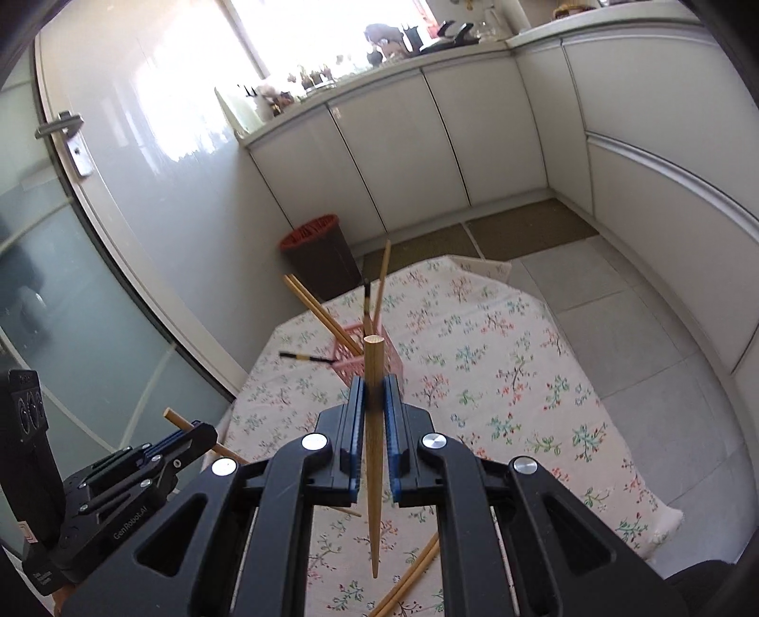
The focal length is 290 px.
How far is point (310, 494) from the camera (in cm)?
6.2
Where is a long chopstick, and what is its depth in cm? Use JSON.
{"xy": [291, 281], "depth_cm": 42.3}
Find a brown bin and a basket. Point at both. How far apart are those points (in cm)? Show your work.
Brown bin: at (317, 251), depth ~ 106.4 cm
Basket: at (349, 365), depth ~ 37.6 cm
Offset in the image plane ~ 34.9 cm
Depth offset = 106.4 - 37.6 = 68.8 cm
Distance = sqrt(offset in the image plane**2 + depth offset**2) = sqrt(34.9**2 + 68.8**2) = 77.1 cm
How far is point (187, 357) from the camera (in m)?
0.495
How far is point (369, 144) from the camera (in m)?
1.039
